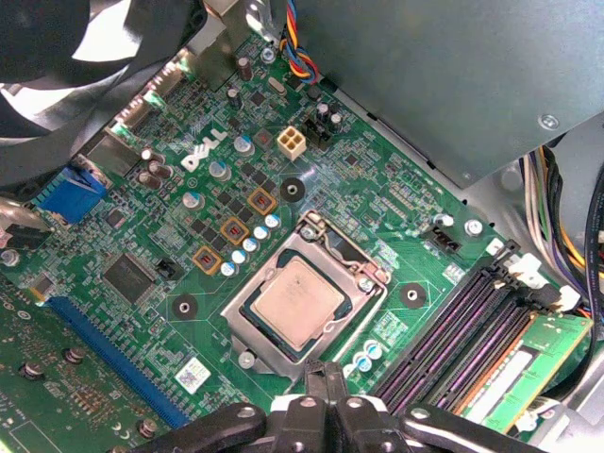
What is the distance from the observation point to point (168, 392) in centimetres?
17.1

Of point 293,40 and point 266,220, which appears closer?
point 293,40

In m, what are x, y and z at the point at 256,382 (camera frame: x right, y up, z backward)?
(-0.021, -0.070, -0.171)

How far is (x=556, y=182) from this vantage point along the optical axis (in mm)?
163

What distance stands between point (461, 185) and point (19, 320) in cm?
20.4

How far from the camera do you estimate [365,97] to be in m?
0.18

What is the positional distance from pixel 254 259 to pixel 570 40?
0.450 ft

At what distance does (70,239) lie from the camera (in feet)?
0.59

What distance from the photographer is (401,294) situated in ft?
0.58

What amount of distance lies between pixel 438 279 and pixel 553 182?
0.07 meters

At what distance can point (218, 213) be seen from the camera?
0.595 feet

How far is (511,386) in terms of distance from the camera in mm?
144

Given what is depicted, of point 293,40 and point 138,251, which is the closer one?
point 293,40

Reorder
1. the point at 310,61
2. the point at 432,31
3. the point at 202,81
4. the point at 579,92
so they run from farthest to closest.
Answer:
the point at 202,81, the point at 310,61, the point at 432,31, the point at 579,92

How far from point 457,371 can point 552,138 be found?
10.3 centimetres

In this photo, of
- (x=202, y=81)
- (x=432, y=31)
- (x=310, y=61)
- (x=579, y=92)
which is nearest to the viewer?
(x=579, y=92)

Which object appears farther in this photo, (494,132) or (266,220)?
(266,220)

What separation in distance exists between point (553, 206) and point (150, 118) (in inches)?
7.70

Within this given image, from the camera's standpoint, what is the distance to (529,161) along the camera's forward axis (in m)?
0.17

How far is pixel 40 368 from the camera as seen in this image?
12.7 cm

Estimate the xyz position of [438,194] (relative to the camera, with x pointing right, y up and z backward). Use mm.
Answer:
(67, 18, -183)

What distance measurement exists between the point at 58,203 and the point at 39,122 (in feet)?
0.17

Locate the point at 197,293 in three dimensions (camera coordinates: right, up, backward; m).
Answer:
(-0.050, -0.029, -0.177)
